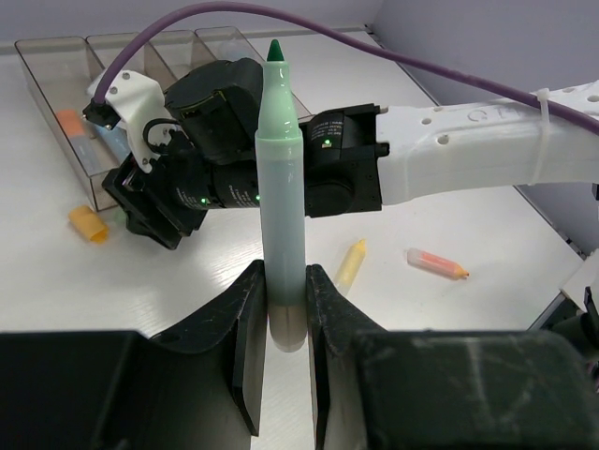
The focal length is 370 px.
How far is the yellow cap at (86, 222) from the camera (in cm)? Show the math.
True size ≈ 4.5 cm
Opposite edges: (73, 209), (104, 240)
Size in the image = sqrt((104 - 73)^2 + (240 - 209)^2) = 44 px
Depth = focal length * true size / size in the image = 370 * 4.5 / 44 = 37.8 cm
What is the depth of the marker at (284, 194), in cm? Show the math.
True size ≈ 1.3 cm
Opposite edges: (259, 196), (303, 194)
Size in the image = sqrt((303 - 259)^2 + (196 - 194)^2) = 44 px
Depth = focal length * true size / size in the image = 370 * 1.3 / 44 = 10.9 cm
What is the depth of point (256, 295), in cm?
10.4
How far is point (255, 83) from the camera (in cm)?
24.3
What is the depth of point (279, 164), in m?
0.103
